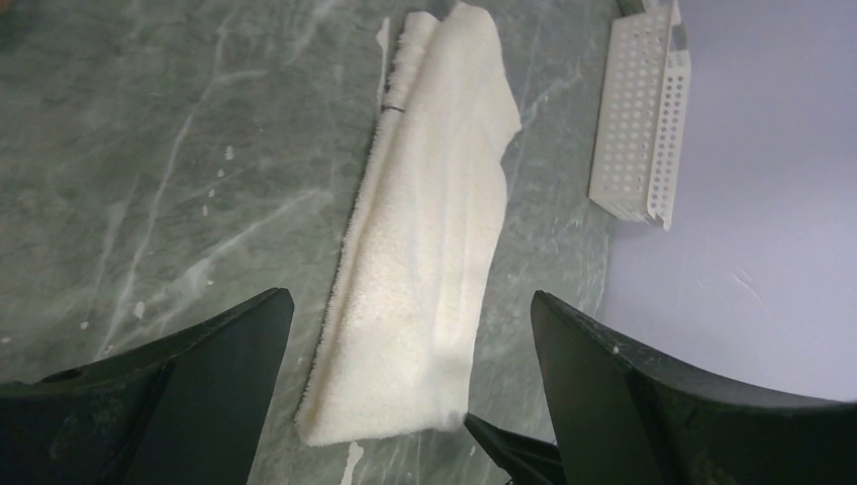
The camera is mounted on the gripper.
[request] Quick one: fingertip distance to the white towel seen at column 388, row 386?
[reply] 6.3 inches.
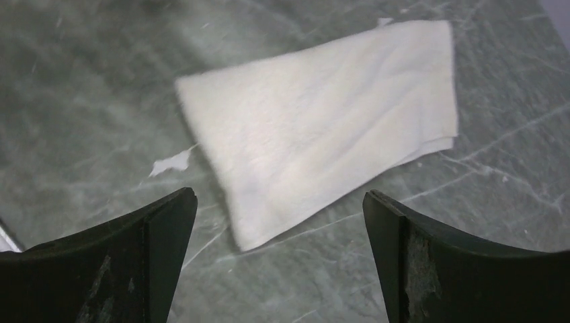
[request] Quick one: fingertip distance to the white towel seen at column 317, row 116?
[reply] 6.0 inches.
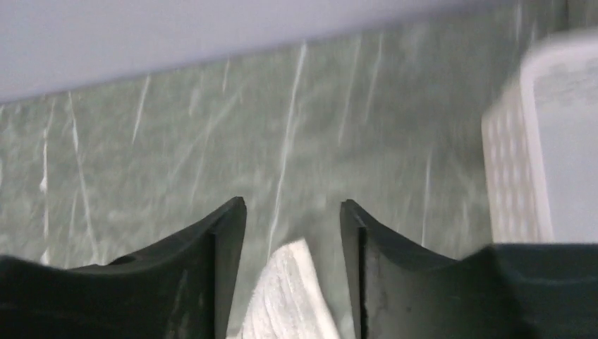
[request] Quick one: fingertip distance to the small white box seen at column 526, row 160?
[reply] 4.5 inches.
